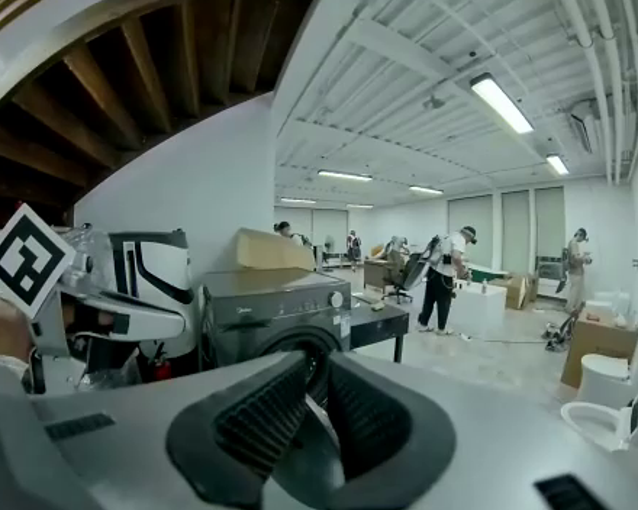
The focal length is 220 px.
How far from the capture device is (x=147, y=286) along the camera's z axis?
44.45 inches

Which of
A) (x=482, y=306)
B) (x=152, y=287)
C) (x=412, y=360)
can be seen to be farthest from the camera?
(x=482, y=306)

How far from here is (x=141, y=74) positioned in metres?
0.737

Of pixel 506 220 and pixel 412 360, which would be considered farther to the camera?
pixel 506 220

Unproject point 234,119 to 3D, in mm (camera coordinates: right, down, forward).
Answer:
(-779, -1237, 1723)

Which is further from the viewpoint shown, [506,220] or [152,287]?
[506,220]

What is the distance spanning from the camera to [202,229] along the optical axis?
5.699ft

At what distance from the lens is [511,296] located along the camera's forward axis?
3.234m

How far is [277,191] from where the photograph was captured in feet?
16.835

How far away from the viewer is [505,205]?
4203 millimetres

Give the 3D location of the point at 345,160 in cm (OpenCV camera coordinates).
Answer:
(52.5, -184.4, 401.6)

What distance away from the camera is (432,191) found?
15.746 ft

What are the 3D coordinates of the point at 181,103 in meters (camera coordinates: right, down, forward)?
(-1.041, -1.138, 1.282)

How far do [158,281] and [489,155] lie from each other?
4.811 metres

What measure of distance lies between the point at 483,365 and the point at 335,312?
2082 mm

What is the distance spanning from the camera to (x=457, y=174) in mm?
4112

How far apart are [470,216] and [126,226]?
633.5cm

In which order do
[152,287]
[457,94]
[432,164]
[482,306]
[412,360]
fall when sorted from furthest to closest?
1. [432,164]
2. [482,306]
3. [412,360]
4. [457,94]
5. [152,287]

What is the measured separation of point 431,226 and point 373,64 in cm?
425.6

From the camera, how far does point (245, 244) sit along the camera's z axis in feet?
4.485

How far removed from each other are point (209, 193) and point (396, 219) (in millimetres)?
4692

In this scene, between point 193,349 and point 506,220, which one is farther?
point 506,220

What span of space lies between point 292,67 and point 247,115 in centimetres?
67.3
